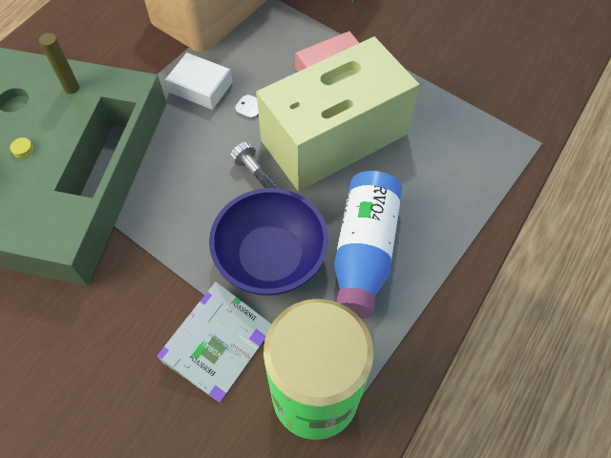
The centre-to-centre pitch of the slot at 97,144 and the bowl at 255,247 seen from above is 17.6 centimetres.
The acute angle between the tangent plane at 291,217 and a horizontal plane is 46 degrees.
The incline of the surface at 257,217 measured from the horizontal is 44 degrees.
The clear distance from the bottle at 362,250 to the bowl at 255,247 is 0.8 centimetres.
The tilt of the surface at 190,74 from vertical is 90 degrees.
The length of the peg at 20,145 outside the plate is 0.6 centimetres.
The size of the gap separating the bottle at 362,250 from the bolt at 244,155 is 6.1 centimetres.
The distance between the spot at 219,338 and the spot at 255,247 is 8.7 centimetres.
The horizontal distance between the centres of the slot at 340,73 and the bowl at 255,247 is 15.7 centimetres.
